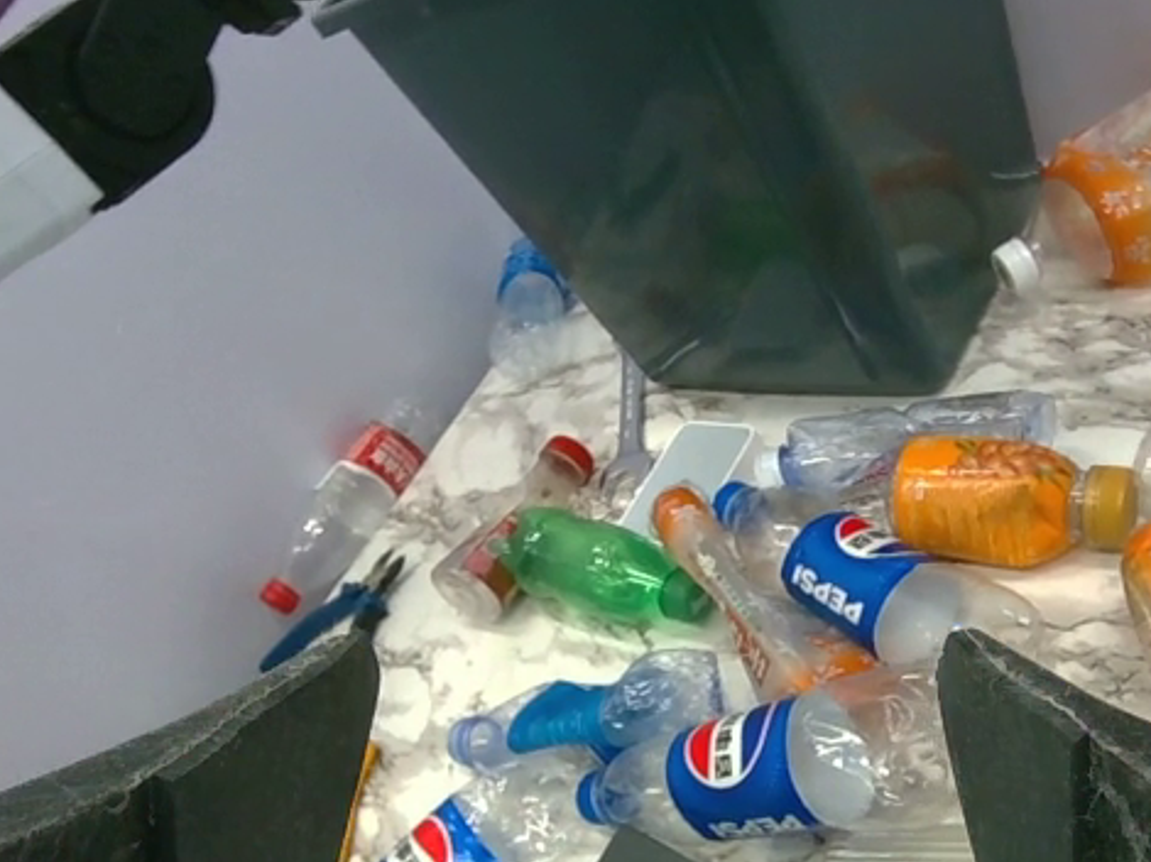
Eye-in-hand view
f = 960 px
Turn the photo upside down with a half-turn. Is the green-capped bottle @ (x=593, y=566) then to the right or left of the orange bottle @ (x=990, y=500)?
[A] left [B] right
B
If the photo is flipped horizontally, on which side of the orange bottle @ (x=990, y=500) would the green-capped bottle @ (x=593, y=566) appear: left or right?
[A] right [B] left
A
